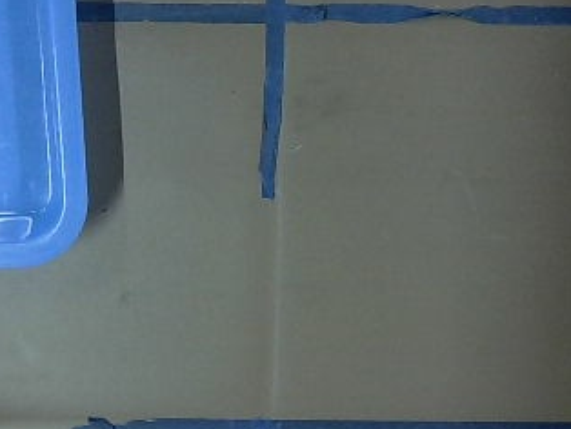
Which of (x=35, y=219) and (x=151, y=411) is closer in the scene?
(x=35, y=219)

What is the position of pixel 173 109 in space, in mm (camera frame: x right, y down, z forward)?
(-61, -57, 457)

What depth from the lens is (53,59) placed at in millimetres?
421

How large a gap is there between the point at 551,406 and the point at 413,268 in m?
0.118

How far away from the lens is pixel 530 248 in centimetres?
48.5

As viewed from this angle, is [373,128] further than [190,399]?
No

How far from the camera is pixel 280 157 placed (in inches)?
18.32

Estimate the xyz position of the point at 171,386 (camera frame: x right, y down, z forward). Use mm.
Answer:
(-66, 99, 494)

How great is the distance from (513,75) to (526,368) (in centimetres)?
16.9

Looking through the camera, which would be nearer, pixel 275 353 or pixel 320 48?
pixel 320 48

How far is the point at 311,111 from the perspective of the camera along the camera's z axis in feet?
1.511

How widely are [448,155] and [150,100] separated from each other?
16.7cm

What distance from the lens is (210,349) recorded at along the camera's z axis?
490 mm

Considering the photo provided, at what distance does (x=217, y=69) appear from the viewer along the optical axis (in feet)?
1.487

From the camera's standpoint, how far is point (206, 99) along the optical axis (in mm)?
457

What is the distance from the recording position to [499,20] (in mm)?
455

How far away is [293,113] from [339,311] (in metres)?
0.117

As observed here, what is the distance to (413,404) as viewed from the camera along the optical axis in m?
0.503

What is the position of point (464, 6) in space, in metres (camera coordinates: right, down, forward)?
(0.096, -0.112, 0.452)

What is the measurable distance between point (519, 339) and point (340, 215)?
127mm

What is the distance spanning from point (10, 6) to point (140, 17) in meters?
0.070
